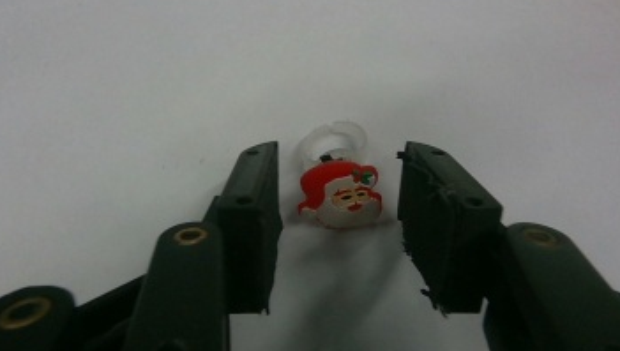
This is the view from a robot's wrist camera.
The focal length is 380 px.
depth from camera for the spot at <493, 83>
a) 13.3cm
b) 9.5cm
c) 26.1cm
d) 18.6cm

a

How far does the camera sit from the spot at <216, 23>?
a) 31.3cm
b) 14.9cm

b

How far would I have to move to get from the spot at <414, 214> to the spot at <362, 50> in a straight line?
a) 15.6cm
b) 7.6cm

b

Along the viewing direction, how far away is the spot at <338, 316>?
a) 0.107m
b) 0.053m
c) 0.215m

a

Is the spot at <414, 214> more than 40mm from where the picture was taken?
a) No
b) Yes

b

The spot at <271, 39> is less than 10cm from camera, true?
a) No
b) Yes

a

